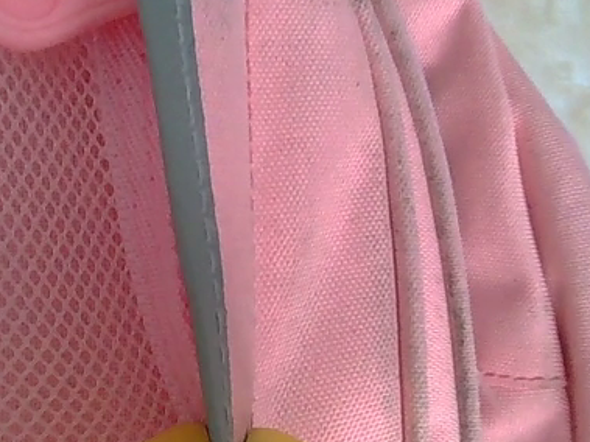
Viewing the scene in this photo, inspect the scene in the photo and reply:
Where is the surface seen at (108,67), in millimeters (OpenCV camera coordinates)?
(-32, -27, 104)

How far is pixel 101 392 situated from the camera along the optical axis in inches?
4.07

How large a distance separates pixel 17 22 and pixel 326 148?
5.6 centimetres

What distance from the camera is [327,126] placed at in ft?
0.35

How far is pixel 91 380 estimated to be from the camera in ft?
0.34

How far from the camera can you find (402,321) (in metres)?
0.11

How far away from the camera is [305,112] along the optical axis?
0.348ft

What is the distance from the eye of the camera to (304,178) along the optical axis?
0.10 m

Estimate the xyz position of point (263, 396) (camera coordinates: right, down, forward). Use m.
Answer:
(-0.005, 0.028, 0.098)

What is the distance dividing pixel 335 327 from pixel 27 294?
0.05 m

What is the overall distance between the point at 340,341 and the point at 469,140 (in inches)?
2.20

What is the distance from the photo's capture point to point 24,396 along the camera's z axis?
0.10 metres

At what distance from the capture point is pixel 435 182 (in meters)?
0.12

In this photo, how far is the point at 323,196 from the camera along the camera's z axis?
0.348 feet

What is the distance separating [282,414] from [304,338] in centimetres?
1.3

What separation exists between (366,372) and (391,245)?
0.02 meters

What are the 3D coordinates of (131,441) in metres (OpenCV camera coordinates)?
(-0.029, 0.039, 0.104)

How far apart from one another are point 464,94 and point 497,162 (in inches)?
0.64
